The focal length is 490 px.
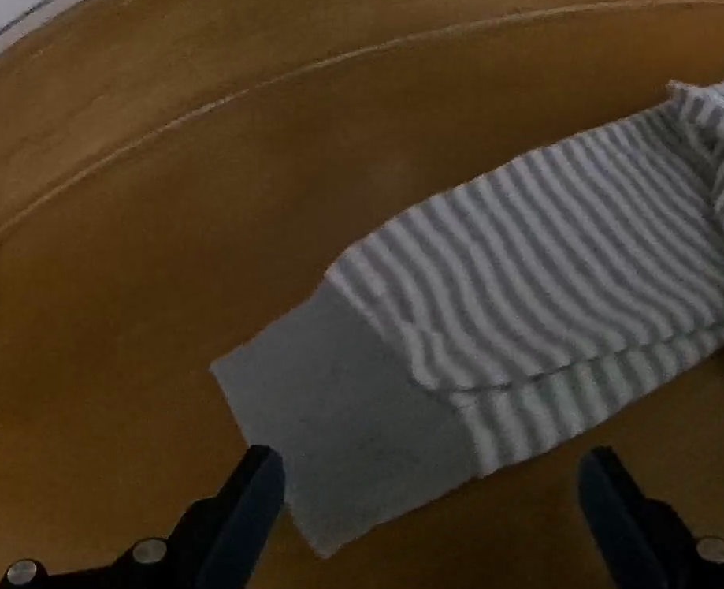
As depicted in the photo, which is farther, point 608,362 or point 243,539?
point 608,362

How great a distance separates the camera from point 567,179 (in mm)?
183

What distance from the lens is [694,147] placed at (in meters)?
0.174

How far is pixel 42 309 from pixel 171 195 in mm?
91

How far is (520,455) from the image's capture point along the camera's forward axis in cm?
13.6

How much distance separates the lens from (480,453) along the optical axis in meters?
0.139

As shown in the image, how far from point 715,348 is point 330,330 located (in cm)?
14.0

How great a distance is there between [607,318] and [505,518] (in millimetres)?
75

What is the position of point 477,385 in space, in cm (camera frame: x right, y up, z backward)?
(3.6, -2.8, -14.7)

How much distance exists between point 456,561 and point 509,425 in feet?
0.152

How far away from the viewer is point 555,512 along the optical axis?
13.2cm

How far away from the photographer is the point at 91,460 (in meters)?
0.166

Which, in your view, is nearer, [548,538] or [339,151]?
[548,538]

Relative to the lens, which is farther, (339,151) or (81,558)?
(339,151)

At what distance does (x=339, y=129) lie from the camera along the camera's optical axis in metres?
0.231

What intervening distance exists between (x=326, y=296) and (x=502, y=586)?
11.5 cm

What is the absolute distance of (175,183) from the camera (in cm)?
23.4

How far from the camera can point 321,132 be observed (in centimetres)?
23.3

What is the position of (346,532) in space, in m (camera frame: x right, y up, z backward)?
(-0.007, -0.073, -0.138)

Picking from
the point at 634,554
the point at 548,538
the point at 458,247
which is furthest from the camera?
the point at 458,247

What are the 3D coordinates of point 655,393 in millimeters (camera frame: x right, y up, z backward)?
(100, -34, -142)

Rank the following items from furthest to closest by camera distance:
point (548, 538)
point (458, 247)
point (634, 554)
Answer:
point (458, 247) > point (548, 538) > point (634, 554)

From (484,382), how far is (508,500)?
3.9 cm
